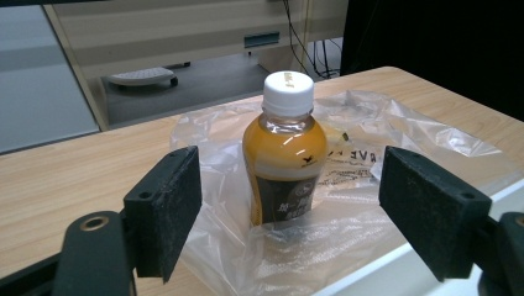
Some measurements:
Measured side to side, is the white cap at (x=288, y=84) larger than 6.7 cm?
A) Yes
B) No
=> B)
